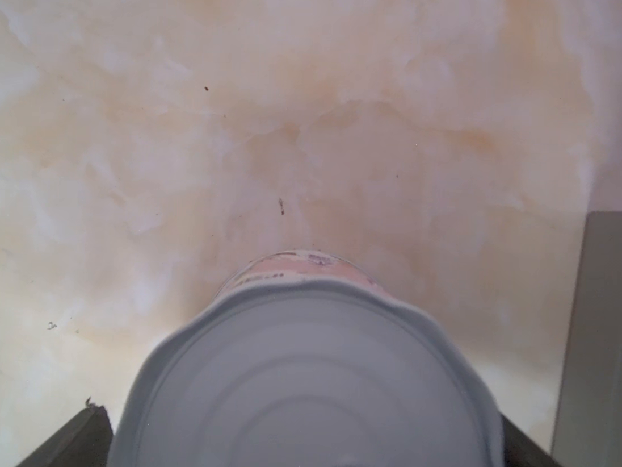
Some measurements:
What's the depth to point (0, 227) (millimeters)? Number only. 125
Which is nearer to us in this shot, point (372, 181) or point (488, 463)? point (488, 463)
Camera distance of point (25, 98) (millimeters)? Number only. 123
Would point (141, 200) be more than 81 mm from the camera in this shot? Yes
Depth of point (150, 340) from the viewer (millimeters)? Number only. 130
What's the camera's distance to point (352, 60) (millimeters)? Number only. 129
